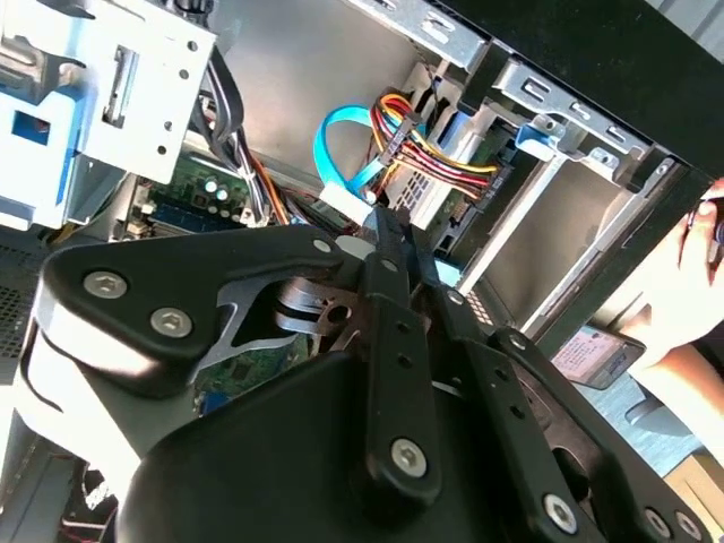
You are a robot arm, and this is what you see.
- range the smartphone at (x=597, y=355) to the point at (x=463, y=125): 40.5 cm
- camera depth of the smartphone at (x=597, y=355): 51.3 cm
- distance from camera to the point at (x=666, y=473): 230.2 cm
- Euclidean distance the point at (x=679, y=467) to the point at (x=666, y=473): 9.8 cm
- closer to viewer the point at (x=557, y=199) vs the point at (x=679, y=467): the point at (x=557, y=199)
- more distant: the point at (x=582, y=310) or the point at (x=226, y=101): the point at (x=582, y=310)
